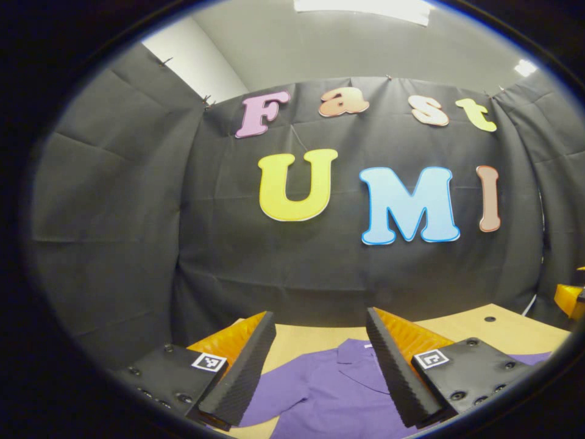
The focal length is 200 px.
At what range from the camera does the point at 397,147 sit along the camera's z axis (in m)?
0.74

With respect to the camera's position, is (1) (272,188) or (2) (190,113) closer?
(1) (272,188)

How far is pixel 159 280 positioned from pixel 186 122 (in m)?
1.22

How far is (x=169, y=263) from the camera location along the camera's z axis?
94.3 centimetres

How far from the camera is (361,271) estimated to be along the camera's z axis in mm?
687

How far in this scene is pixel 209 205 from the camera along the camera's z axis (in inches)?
39.42

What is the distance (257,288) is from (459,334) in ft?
2.85

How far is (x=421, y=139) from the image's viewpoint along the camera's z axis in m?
0.70

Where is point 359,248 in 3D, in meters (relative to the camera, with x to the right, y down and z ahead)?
(0.254, 0.127, 0.708)

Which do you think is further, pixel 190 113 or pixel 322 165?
pixel 190 113

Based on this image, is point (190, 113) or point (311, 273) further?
point (190, 113)

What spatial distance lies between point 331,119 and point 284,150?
32.2 centimetres

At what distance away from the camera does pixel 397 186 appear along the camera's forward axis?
691 mm

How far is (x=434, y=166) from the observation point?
2.165 ft

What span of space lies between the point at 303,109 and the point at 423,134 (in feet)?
2.29

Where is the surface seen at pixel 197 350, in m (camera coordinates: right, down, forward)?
(-0.060, 0.085, 0.079)

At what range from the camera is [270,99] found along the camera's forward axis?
111.7 cm

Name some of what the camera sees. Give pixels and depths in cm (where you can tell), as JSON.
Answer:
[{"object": "collar", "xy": [356, 353], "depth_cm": 44.6}, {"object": "purple garment", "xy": [326, 390]}, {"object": "wooden table", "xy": [496, 332]}]
